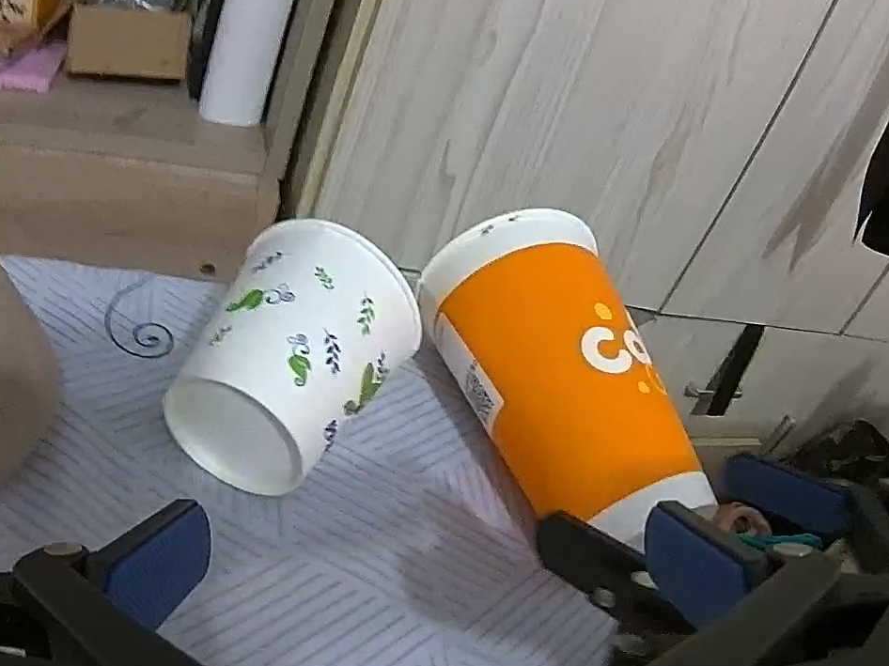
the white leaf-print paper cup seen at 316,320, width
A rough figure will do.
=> It's about 6 cm across.
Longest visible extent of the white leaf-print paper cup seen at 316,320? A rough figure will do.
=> My estimate is 10 cm.
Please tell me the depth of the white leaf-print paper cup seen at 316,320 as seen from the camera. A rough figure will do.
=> 22 cm.
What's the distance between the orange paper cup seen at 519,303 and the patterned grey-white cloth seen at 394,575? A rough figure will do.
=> Best guess: 11 cm.
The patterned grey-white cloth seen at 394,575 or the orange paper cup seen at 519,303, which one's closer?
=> The patterned grey-white cloth is the nearer one.
